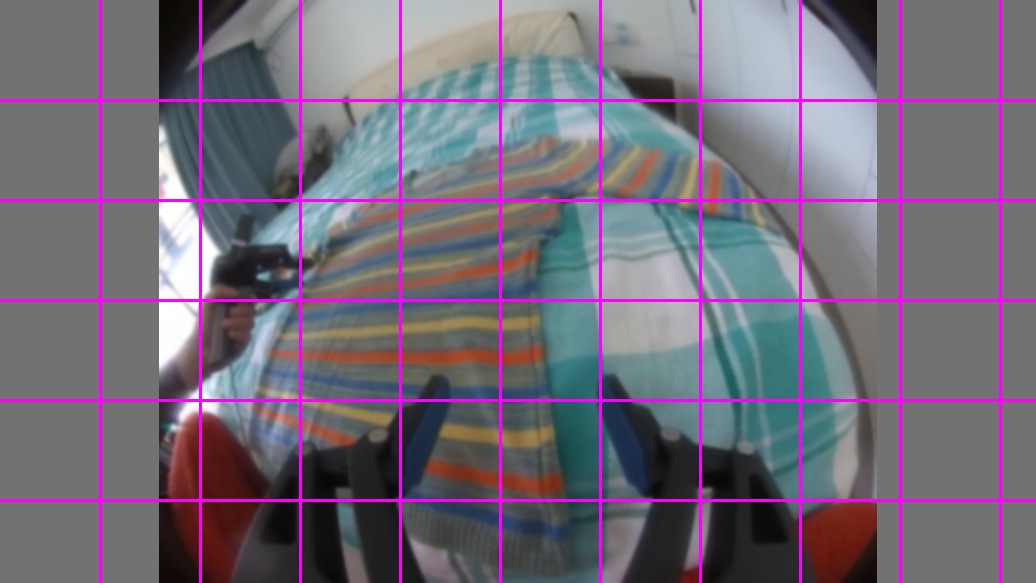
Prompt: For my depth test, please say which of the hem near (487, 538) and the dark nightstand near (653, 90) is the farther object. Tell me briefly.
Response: The dark nightstand is the more distant one.

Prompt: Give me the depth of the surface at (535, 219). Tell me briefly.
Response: About 25.7 cm from the camera.

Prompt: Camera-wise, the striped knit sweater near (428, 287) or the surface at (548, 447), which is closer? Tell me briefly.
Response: The surface at (548, 447), by the look of it.

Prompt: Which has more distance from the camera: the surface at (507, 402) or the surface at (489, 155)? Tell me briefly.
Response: The surface at (489, 155) sits farther back.

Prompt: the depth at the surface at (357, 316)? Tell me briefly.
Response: Around 23.9 cm.

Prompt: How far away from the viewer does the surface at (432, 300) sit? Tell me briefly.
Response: The depth is 22.2 cm.

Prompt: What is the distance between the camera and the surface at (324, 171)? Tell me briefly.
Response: The camera is 177.1 cm from the surface at (324, 171).

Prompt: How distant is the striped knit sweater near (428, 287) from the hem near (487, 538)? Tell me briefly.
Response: About 20.0 cm.

